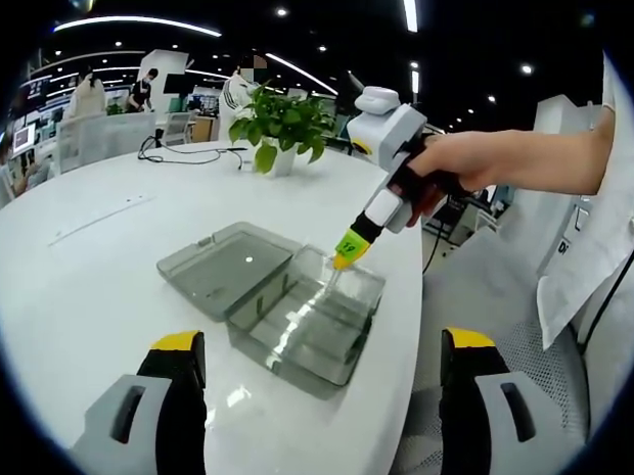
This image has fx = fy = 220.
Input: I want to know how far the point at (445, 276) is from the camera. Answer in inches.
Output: 12.6 in, roughly.
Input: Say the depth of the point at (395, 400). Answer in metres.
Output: Maybe 0.158 m.
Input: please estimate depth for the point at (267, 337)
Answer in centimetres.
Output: Estimated at 19.9 cm.
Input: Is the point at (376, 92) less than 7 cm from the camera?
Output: No.
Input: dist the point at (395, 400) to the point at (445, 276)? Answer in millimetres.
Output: Around 237 mm.
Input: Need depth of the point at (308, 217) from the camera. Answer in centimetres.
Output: It's roughly 47.1 cm from the lens.
